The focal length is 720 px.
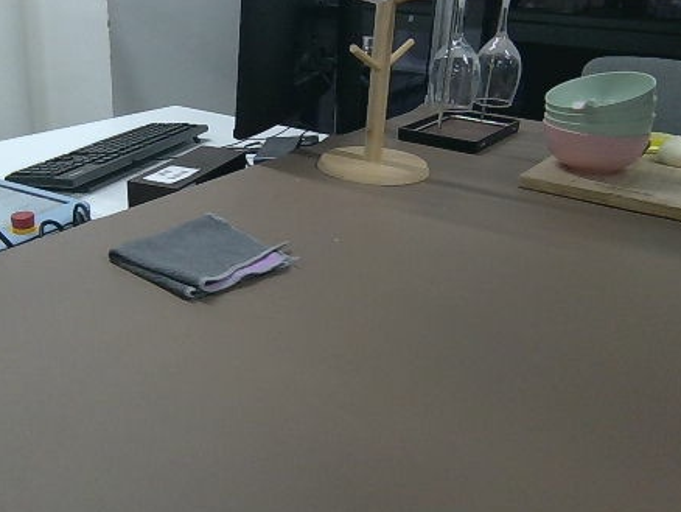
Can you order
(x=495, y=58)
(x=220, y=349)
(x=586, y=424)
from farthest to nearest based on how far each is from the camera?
1. (x=495, y=58)
2. (x=220, y=349)
3. (x=586, y=424)

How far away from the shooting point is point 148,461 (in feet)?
1.320

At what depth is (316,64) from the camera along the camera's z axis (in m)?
1.157

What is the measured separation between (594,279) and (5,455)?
51.4 cm

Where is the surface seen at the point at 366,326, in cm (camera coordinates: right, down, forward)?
(2.0, 5.4, 56.8)

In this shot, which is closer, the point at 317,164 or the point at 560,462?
the point at 560,462

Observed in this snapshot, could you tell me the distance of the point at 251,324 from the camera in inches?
21.95

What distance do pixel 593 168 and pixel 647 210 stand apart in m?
0.102

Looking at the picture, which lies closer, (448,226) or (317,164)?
(448,226)

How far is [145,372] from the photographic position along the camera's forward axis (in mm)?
485

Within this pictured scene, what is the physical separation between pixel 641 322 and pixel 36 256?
0.527 m

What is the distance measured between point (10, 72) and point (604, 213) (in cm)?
221.6

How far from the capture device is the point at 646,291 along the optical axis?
663 mm

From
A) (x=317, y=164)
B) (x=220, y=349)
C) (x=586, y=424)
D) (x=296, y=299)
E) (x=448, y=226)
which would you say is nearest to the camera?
(x=586, y=424)

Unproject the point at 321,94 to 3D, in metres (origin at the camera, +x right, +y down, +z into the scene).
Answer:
(-0.033, -0.272, 1.204)

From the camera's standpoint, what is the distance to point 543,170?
37.80 inches

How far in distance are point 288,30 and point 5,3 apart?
1.772m

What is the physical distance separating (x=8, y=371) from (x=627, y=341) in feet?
1.489

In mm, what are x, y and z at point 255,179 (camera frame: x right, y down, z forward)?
(-107, -96, 906)

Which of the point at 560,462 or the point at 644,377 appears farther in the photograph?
the point at 644,377

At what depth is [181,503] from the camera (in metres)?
0.375

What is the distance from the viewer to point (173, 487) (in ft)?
1.266

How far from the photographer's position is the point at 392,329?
568 mm
